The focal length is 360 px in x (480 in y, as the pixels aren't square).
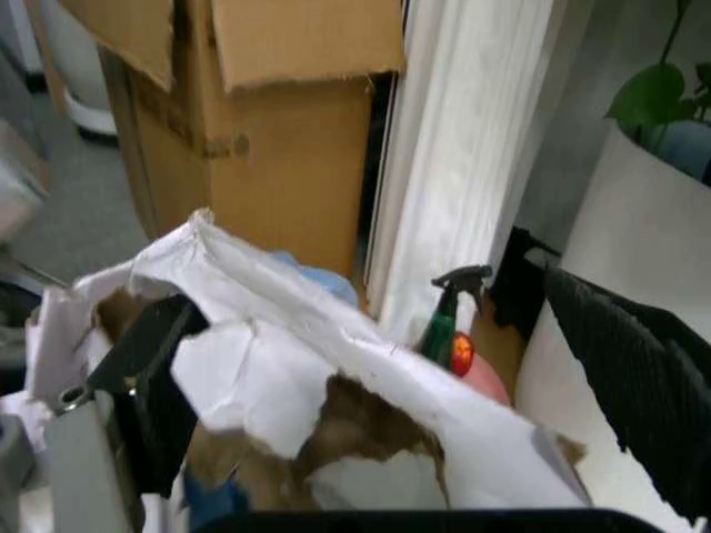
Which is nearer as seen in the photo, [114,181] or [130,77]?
[130,77]

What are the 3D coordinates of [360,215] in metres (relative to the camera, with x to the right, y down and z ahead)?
(0.024, -0.093, 0.861)

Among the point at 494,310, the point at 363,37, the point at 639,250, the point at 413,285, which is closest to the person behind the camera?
the point at 639,250

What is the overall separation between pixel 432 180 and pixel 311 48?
256 millimetres

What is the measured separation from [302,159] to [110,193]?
26.88 inches

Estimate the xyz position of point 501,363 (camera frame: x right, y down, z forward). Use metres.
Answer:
(0.323, 0.155, 0.754)

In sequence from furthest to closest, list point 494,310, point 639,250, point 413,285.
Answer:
1. point 494,310
2. point 413,285
3. point 639,250

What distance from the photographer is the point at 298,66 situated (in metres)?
0.49

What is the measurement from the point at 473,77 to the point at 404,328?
373mm

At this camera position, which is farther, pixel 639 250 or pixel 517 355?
pixel 517 355

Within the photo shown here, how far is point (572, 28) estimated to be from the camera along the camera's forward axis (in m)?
0.56

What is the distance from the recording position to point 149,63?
0.49 metres

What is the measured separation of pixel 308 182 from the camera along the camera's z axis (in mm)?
664

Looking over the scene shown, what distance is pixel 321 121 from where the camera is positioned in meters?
0.63

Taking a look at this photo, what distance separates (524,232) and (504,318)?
0.26 metres

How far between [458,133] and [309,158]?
0.846 ft

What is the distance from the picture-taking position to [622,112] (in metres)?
0.38

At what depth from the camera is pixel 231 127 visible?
0.52 m

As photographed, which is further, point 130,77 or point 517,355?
point 517,355

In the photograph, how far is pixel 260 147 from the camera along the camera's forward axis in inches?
22.25

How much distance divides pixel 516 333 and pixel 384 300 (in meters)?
0.34

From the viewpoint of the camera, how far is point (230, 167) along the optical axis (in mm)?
545

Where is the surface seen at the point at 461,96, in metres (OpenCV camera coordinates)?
(0.174, -0.201, 0.554)
